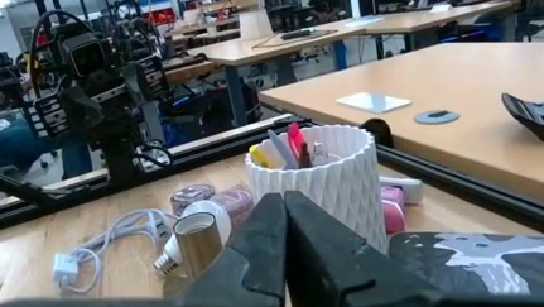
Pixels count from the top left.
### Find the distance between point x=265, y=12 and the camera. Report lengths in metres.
around 3.017 metres

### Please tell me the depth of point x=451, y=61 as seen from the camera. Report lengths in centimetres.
around 117.9 centimetres

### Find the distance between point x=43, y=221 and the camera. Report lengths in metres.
around 0.643 metres

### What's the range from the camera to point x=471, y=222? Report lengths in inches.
around 17.1 inches

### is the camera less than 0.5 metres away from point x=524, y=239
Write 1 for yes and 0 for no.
1

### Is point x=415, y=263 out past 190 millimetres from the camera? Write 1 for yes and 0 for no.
1

